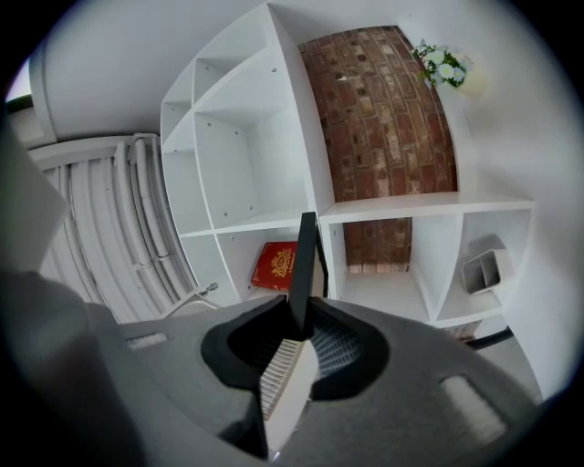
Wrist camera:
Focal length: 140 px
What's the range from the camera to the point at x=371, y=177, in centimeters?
45.3

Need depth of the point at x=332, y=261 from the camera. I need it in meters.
0.274

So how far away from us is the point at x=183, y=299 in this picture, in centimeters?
52.0

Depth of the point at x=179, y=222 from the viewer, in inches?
21.5

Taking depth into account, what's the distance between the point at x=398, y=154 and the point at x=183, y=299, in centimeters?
109.6

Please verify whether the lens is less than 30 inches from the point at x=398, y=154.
Yes.

